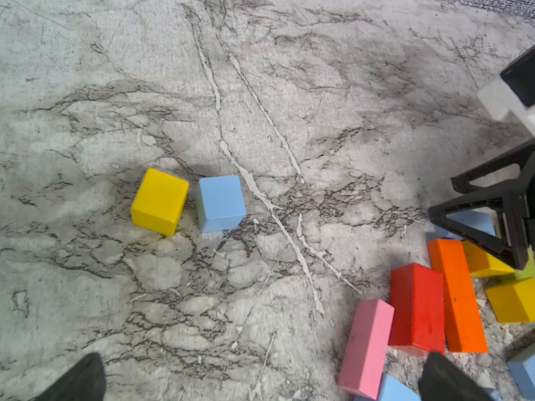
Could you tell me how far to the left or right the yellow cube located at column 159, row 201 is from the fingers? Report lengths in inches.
left 2.5 inches
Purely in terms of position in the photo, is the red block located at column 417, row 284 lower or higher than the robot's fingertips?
higher
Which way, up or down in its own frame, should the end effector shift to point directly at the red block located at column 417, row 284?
down
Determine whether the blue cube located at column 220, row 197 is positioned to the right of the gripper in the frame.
no
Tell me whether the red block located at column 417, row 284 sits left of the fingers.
no
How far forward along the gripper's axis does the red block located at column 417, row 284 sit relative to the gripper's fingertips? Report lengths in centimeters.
12.3 centimeters
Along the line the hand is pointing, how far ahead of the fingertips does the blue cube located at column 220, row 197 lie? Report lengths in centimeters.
13.2 centimeters
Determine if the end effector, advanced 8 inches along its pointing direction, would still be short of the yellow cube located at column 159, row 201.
no
